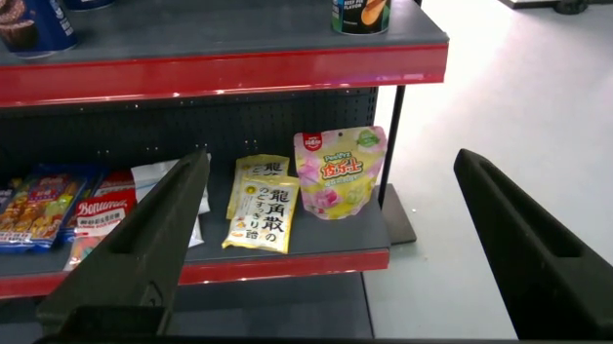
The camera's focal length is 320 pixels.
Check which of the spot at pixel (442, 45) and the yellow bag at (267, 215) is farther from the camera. The yellow bag at (267, 215).
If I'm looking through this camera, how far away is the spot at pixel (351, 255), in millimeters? The spot at pixel (351, 255) sits about 633 mm away.
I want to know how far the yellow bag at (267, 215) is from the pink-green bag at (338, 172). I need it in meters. That's roughly 0.179 m.
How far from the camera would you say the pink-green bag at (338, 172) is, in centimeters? About 61.4 cm from the camera.
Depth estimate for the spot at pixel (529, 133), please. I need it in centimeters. I'd say 170.3 cm.
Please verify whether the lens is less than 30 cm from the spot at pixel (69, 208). No
